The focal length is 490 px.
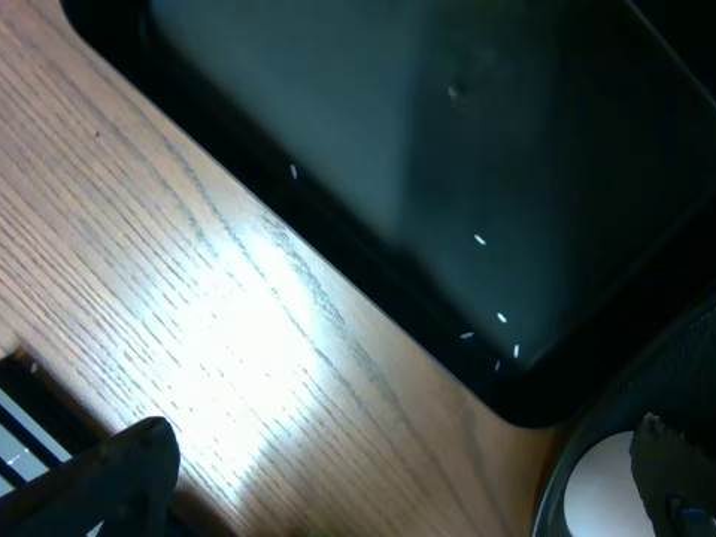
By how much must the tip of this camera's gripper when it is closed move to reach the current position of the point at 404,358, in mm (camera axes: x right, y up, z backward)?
(16, -13, -154)

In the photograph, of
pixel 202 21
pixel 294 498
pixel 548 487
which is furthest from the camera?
pixel 294 498

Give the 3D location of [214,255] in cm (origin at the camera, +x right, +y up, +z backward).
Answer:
(-6.9, 0.6, -24.5)

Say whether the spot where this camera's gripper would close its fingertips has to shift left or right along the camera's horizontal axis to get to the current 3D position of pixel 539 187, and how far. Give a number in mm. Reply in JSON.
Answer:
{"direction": "right", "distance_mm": 78}

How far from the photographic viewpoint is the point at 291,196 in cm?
23.2

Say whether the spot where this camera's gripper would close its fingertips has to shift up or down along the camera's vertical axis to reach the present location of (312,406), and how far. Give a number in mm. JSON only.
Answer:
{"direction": "down", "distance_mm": 38}

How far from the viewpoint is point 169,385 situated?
0.259 metres

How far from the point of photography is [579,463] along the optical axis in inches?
9.78

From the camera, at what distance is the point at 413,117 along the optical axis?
0.734 feet

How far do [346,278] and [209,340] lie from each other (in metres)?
0.086

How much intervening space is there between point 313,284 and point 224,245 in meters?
0.047

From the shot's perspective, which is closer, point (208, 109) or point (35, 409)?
point (208, 109)

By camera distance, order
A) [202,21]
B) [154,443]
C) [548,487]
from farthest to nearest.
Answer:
[548,487] > [202,21] > [154,443]

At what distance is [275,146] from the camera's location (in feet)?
0.758

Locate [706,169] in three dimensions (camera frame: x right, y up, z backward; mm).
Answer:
(170, 49, -219)

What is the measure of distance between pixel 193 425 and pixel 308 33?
0.666ft

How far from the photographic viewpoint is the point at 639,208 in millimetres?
224

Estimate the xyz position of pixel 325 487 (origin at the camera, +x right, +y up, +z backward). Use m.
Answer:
(-0.017, -0.119, -0.265)

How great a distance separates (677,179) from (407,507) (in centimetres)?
22.2

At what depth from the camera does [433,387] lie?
251 mm

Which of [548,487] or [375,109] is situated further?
[548,487]

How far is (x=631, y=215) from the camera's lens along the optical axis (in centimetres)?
22.5

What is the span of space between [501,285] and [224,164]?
140 millimetres

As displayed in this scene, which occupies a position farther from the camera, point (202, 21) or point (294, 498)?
point (294, 498)

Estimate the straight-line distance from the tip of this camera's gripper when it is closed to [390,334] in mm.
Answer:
152

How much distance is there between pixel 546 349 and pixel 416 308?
0.232 ft

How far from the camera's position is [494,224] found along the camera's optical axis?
230mm
